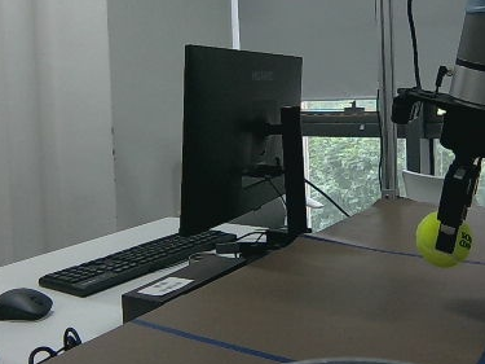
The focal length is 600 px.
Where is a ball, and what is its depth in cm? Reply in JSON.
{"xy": [428, 227], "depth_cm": 72.8}
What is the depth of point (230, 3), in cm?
293.0
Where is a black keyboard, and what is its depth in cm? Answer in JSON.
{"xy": [87, 279], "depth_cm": 115.1}
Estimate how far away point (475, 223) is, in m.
1.144
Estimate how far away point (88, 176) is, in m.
2.332
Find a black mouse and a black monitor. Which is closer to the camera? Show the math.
Black mouse: at (17, 305), depth ≈ 100.8 cm
Black monitor: at (242, 95), depth ≈ 113.9 cm
Depths: 100.8 < 113.9
Closer: black mouse
